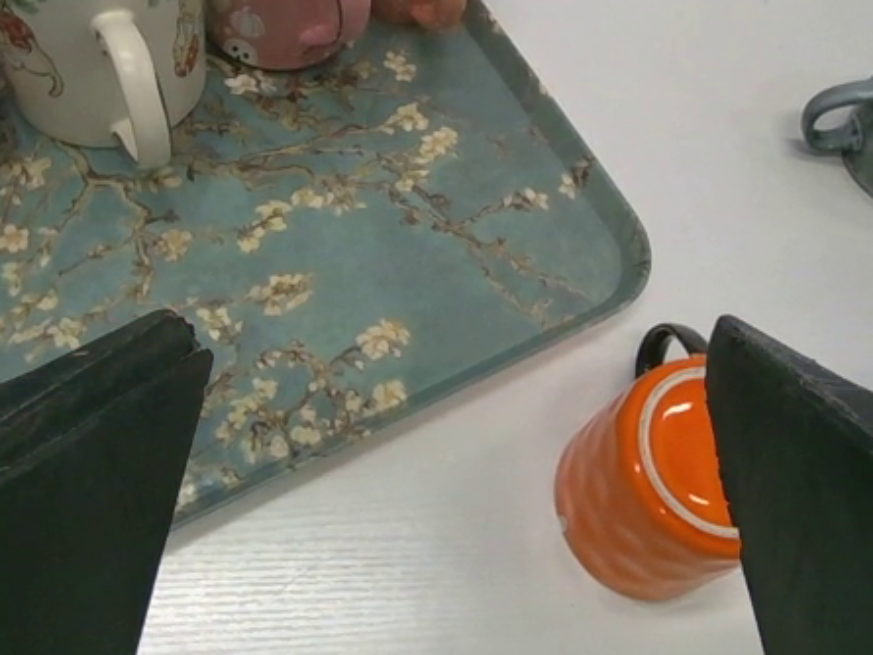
1. In a 180-degree rotated copy of this photo, is the gripper to the right of the orange mug @ x=652, y=538?
Yes
2. Pulling the orange mug @ x=652, y=538 to centre it in the picture: is the trailing edge its right or left side?
Right
